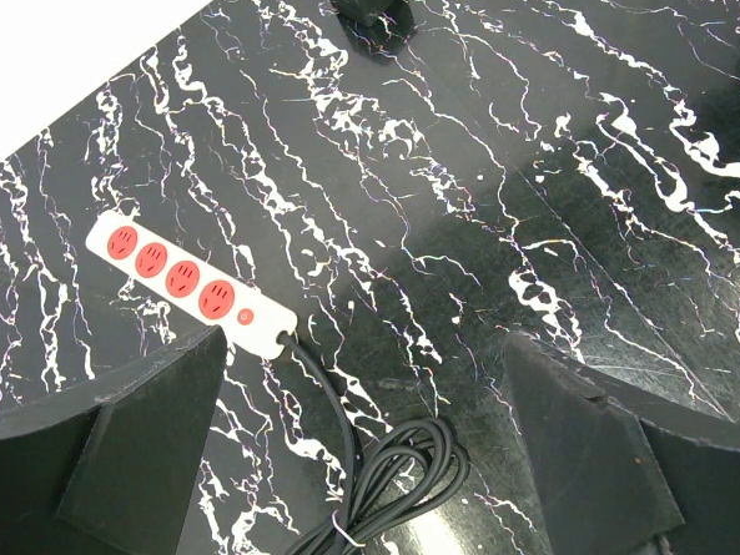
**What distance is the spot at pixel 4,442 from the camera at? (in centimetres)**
6.1

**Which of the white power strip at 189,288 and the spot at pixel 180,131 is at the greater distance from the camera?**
spot at pixel 180,131

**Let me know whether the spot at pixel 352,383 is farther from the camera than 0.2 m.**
Yes

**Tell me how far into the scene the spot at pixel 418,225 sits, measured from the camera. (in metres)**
0.420

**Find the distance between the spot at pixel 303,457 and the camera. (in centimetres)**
38.8

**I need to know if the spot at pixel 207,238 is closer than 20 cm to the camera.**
No

